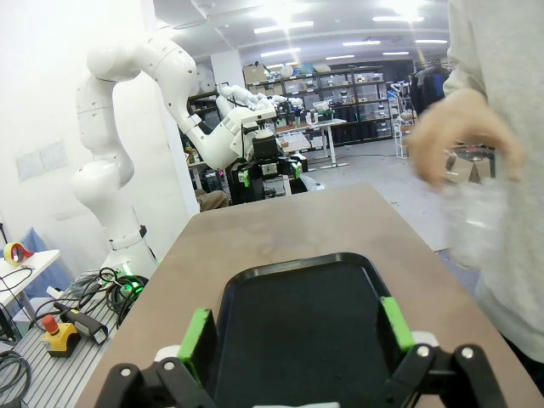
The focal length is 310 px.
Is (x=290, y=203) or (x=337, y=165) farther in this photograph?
(x=337, y=165)

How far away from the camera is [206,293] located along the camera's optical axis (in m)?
0.558

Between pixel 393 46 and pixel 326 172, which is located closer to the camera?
pixel 326 172

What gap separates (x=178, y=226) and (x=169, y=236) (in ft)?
0.356

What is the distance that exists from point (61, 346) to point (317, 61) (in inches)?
238.12

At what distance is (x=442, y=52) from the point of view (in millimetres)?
5268

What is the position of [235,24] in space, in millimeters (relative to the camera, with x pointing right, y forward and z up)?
(-498, 4376, 3077)

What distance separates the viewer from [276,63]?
18.052ft

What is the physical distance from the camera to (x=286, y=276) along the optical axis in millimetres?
545

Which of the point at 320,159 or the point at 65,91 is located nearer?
the point at 65,91

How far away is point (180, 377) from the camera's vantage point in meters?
0.099

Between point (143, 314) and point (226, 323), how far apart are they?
18.8cm

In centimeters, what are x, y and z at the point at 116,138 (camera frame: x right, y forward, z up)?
(-43.6, 81.5, 21.8)

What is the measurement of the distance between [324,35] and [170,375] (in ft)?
20.872

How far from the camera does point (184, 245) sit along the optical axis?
807 mm

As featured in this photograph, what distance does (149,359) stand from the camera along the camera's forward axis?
1.350ft

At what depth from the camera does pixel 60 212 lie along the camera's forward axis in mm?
2071

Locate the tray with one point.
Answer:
(297, 307)
